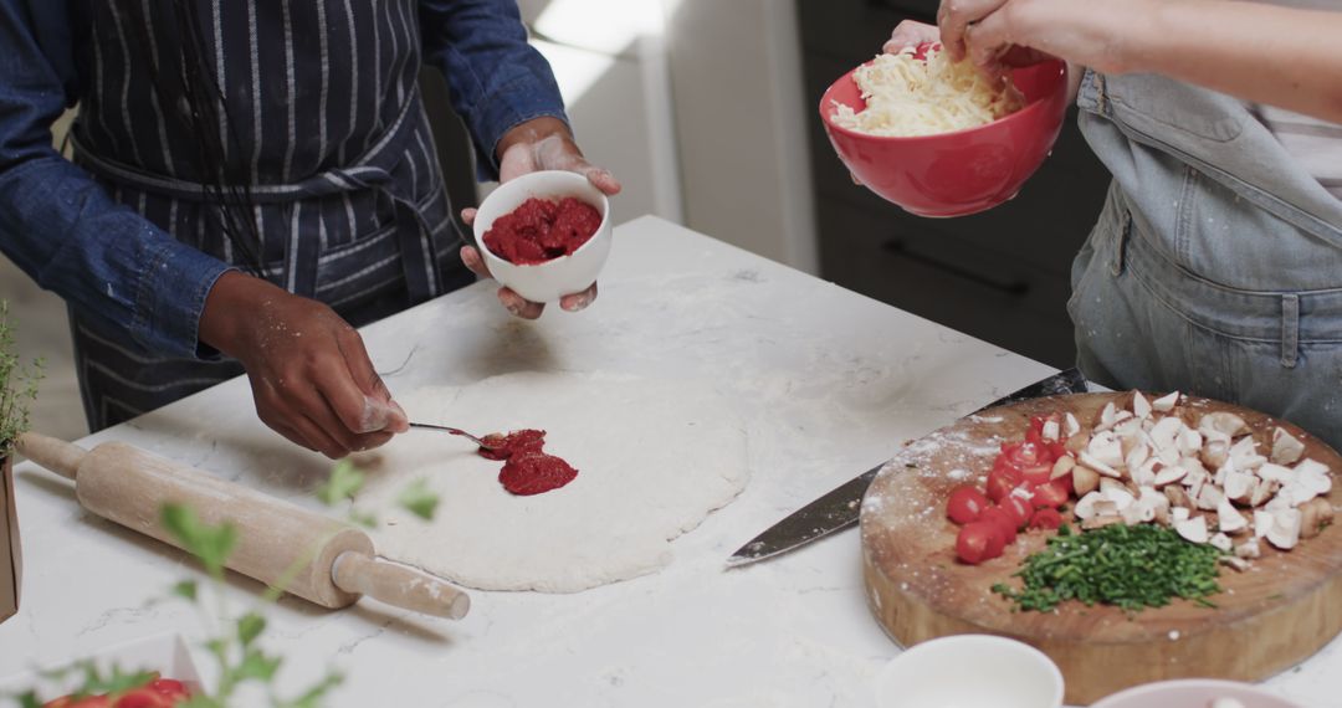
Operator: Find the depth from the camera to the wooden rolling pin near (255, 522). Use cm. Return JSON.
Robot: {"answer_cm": 180.2}
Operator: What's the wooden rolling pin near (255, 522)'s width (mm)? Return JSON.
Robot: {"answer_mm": 64}
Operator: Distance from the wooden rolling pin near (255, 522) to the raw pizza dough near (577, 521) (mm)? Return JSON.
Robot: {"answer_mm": 275}
